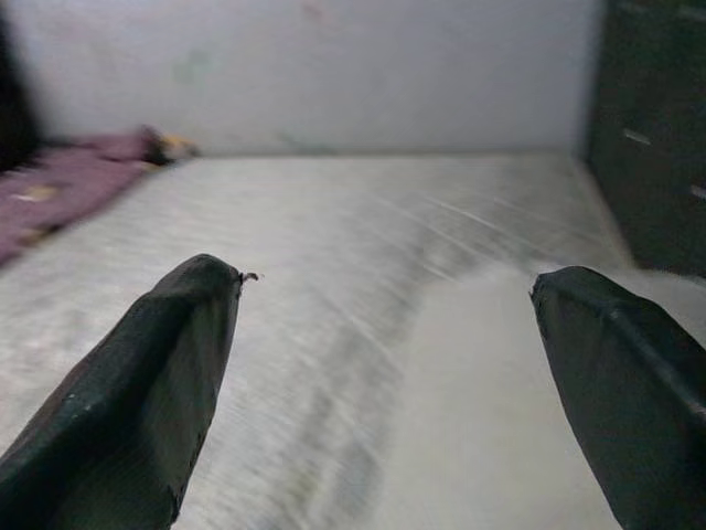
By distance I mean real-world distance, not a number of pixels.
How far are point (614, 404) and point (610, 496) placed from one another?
17mm

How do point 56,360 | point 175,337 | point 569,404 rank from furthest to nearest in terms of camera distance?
point 56,360 > point 569,404 > point 175,337

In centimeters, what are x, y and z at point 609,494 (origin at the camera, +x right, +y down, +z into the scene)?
(4.4, 3.9, 7.7)

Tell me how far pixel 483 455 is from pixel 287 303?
0.478 metres

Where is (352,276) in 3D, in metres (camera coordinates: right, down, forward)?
(-0.001, 0.024, 0.774)

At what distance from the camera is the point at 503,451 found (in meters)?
0.292

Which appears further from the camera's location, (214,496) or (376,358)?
(376,358)

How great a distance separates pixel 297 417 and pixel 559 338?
0.480 meters

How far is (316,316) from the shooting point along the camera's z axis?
69.0 cm

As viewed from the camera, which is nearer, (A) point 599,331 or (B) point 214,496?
(A) point 599,331

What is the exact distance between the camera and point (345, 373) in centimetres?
58.1

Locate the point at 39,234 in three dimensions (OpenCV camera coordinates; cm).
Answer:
(-73.4, -6.7, 104.7)

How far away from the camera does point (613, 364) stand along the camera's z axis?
7.3cm

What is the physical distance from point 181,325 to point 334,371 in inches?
21.04

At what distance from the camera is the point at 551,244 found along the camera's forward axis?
790 mm

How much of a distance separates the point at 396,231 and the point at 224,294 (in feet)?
2.644

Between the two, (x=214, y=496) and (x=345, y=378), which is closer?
(x=214, y=496)

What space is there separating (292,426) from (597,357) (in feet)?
1.598

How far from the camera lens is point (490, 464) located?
0.290 m

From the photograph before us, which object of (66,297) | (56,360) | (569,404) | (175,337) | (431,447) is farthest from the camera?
(66,297)

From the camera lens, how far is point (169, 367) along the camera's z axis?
0.213 feet

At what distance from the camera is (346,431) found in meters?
0.506

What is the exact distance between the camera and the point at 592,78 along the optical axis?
0.970 meters
